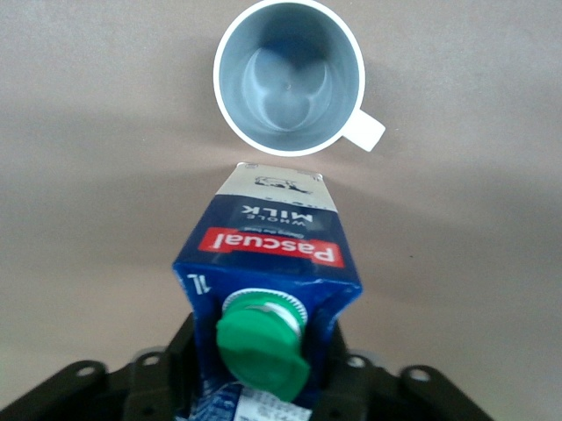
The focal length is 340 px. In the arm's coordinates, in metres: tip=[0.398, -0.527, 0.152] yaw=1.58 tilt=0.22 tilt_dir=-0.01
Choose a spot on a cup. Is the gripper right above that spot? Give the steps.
Cup: at (288, 75)
Going straight down, the gripper lands at: (262, 342)
Error right in the image ~ 0.016 m
Error up in the image ~ 0.132 m
Image right, in the arm's axes = (cos(yaw), sin(yaw)) = (cos(1.58), sin(1.58)) = (-0.009, 1.000)
Image up, in the arm's axes = (-sin(yaw), cos(yaw)) = (-1.000, -0.009)
Move = error right * image right + error up * image up = 0.016 * (-0.009, 1.000) + 0.132 * (-1.000, -0.009) = (-0.132, 0.015) m
New position = tip + move = (0.398, -0.527) + (-0.132, 0.015) = (0.266, -0.512) m
Length of the move = sqrt((-0.132)**2 + 0.015**2) = 0.133 m
Lined up (within 0.02 m)? 0.133 >= 0.02, so no
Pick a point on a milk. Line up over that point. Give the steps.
Milk: at (268, 254)
Going straight down, the gripper lands at: (262, 342)
Error right in the image ~ 0.006 m
Error up in the image ~ 0.057 m
Image right, in the arm's axes = (cos(yaw), sin(yaw)) = (cos(1.58), sin(1.58)) = (-0.009, 1.000)
Image up, in the arm's axes = (-sin(yaw), cos(yaw)) = (-1.000, -0.009)
Move = error right * image right + error up * image up = 0.006 * (-0.009, 1.000) + 0.057 * (-1.000, -0.009) = (-0.057, 0.005) m
New position = tip + move = (0.398, -0.527) + (-0.057, 0.005) = (0.341, -0.522) m
Length of the move = sqrt((-0.057)**2 + 0.005**2) = 0.057 m
Lined up before moving (within 0.02 m)? 0.057 >= 0.02, so no
